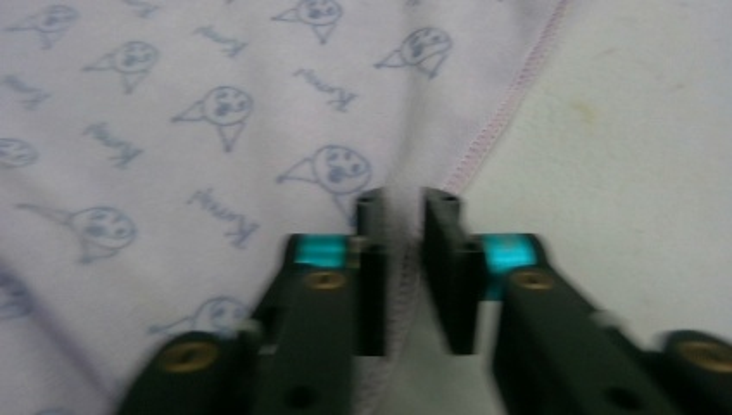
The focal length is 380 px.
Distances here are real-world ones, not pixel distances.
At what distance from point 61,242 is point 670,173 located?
0.604 feet

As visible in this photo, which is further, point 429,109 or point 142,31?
point 142,31

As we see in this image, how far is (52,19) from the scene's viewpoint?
0.551 feet

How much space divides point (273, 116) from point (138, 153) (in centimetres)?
4.9

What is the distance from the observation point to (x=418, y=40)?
15.1cm

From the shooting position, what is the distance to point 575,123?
0.13 m

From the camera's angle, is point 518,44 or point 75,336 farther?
point 518,44

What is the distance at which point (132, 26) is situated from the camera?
6.43 inches

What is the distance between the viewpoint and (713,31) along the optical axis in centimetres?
14.6

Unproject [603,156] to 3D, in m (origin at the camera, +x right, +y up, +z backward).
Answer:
(0.079, 0.017, -0.123)

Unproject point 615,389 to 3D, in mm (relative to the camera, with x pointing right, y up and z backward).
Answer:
(31, -23, -46)

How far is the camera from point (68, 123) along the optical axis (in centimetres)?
13.9

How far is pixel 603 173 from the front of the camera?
4.75 inches

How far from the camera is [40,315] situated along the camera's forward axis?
95 millimetres

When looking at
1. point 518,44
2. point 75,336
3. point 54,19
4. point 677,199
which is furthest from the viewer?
point 54,19

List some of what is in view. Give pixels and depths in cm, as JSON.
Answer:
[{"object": "cloth", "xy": [175, 104], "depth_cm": 14.1}]

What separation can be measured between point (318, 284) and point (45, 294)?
82 millimetres

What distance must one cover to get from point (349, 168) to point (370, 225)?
4.6cm
